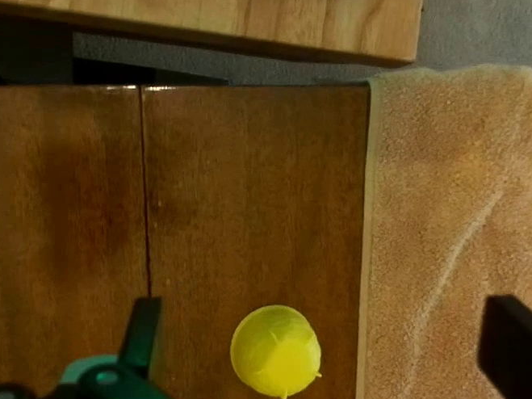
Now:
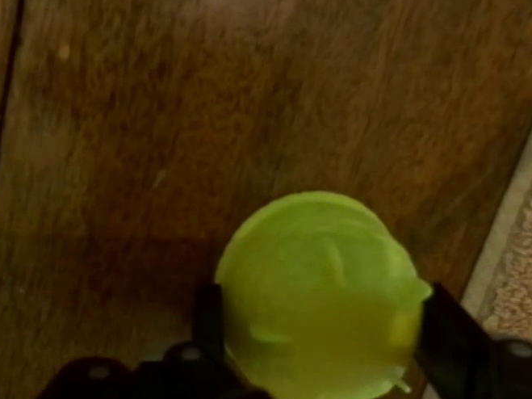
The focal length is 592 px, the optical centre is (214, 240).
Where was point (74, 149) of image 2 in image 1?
[188, 311]
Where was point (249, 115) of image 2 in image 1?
[252, 276]
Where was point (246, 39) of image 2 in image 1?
[242, 248]
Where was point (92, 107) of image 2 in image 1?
[191, 293]
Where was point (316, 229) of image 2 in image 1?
[292, 316]
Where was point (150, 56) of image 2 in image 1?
[208, 267]
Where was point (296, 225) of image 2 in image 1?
[284, 316]
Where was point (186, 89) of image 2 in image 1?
[225, 274]
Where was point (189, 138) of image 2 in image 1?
[231, 292]
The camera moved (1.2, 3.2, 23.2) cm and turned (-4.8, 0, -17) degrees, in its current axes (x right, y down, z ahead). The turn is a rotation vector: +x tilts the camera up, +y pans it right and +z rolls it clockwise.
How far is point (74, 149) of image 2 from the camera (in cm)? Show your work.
In image 1: (188, 311)
Lens distortion: small
Corrected for the turn = (188, 311) rotated by (4.8, 0, 17) degrees = (176, 251)
Shift in x = 176 - 74 = 102 px
Pixels from centre = 176 - 214 = -38 px
Depth = (focal length * move right - pixels from centre * move ahead) / shift = (592 * 1.2 - (-38) * 23.2) / 102 = (710.4 - (-881.6)) / 102 = 1592 / 102 = 15.6 cm
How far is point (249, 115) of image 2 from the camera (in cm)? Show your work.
In image 1: (252, 276)
Lens distortion: small
Corrected for the turn = (252, 276) rotated by (4.8, 0, 17) degrees = (247, 237)
Shift in y = 237 - 115 = 122 px
Pixels from centre = 237 - 240 = -3 px
Depth = (focal length * move down - pixels from centre * move ahead) / shift = (592 * 3.2 - (-3) * 23.2) / 122 = (1894.4 - (-69.6)) / 122 = 1964 / 122 = 16.1 cm
